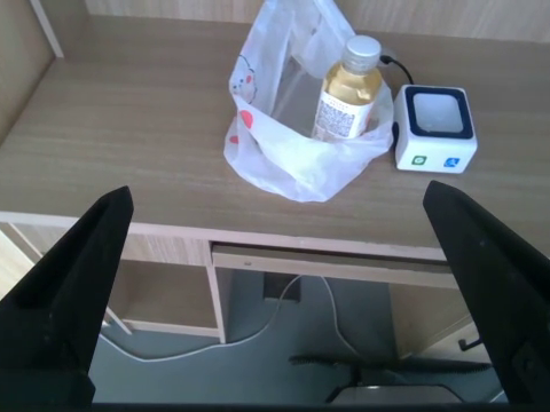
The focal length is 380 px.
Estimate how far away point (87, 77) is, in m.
0.634
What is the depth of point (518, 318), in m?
0.085
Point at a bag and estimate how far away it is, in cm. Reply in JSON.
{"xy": [301, 167], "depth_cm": 45.3}
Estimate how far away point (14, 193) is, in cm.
49.7
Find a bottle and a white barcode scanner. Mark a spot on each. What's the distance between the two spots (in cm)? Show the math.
Bottle: pixel (352, 81), depth ~ 41.8 cm
White barcode scanner: pixel (433, 132), depth ~ 49.7 cm
Difference in the image plane ~ 13.5 cm
Depth difference = 49.7 - 41.8 = 7.9 cm
Total distance = sqrt(difference in the image plane**2 + depth difference**2) = sqrt(13.5**2 + 7.9**2) = 15.6 cm
